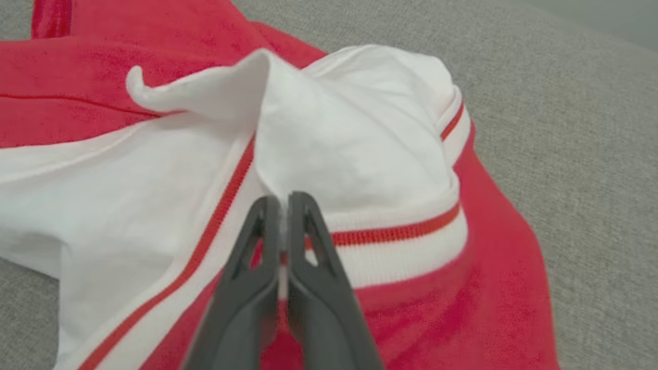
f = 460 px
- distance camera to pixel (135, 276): 4.9 in.
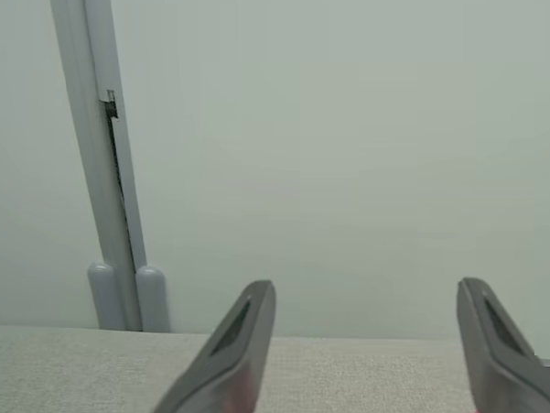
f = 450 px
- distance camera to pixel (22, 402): 13.3 in.
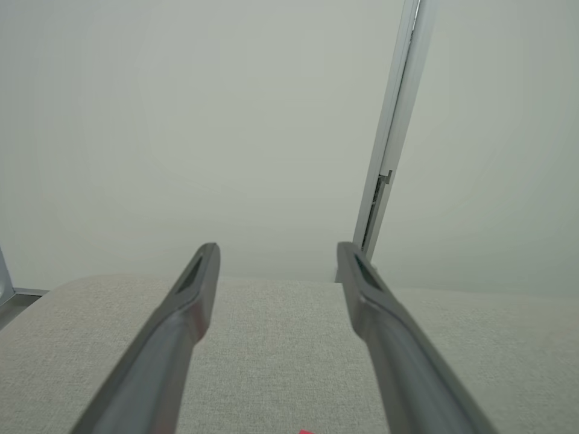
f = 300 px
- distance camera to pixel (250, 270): 31.9 in.
